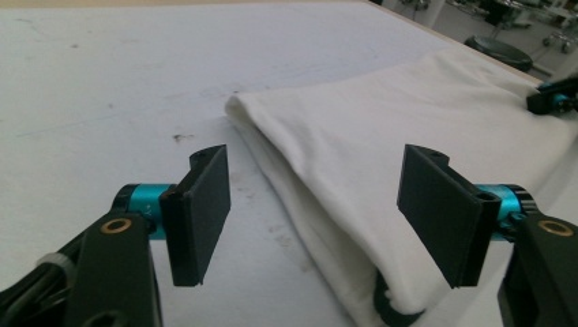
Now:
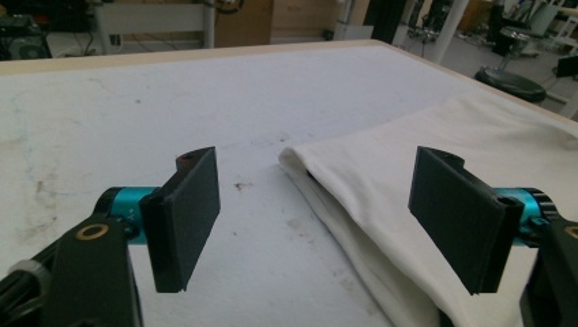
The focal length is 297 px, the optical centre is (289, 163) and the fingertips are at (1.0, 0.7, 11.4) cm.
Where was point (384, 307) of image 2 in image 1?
[319, 264]
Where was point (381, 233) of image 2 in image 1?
[322, 186]
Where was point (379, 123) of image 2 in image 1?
[346, 78]
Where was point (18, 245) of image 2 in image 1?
out of view
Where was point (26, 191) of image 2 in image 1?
out of view
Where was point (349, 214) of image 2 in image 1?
[291, 167]
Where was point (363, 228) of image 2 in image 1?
[304, 181]
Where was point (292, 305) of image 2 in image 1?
[217, 262]
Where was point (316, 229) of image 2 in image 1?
[258, 183]
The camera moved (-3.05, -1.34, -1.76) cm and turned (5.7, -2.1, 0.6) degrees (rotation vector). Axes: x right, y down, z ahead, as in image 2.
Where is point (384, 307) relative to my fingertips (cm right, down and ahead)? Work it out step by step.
In image 1: (319, 264)
Lens distortion: small
With the camera's turn undone = (319, 264) rotated by (-5.7, 2.1, -0.6) degrees = (333, 298)
Parallax in x = 333 - 384 = -51 px
Pixels from centre = 333 - 289 = 44 px
Depth = (focal length · move right - pixels from centre · move ahead) / parallax = (297 · (-3.05) - 44 · (-1.76)) / (-51) = (-905.85 - (-77.44)) / (-51) = -828.41 / (-51) = 16.2 cm
Right of the camera = (x - centre x) · depth / focal length = (384 - 289) · 16.2 / 297 = 5.2 cm
Down from the camera = (y - centre y) · depth / focal length = (307 - 163) · 16.2 / 297 = 7.9 cm
Offset = (right, down, depth) - fingertips = (5.2, 7.9, 16.2) - (1.0, 0.7, 11.4) = (4.2, 7.2, 4.8) cm
Between the fingers? no
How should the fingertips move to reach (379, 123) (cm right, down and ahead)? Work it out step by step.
In image 1: (346, 78)
Lens distortion: small
With the camera's turn undone = (346, 78) rotated by (-5.7, 2.1, -0.6) degrees = (355, 108)
Parallax in x = 355 - 379 = -24 px
Pixels from centre = 355 - 289 = 66 px
Depth = (focal length · move right - pixels from centre · move ahead) / parallax = (297 · (-3.05) - 66 · (-1.76)) / (-24) = (-905.85 - (-116.16)) / (-24) = -789.69 / (-24) = 32.9 cm
Right of the camera = (x - centre x) · depth / focal length = (379 - 289) · 32.9 / 297 = 10.0 cm
Down from the camera = (y - centre y) · depth / focal length = (123 - 163) · 32.9 / 297 = -4.4 cm
Offset = (right, down, depth) - fingertips = (10.0, -4.4, 32.9) - (1.0, 0.7, 11.4) = (9.0, -5.1, 21.5) cm
Between the fingers? no
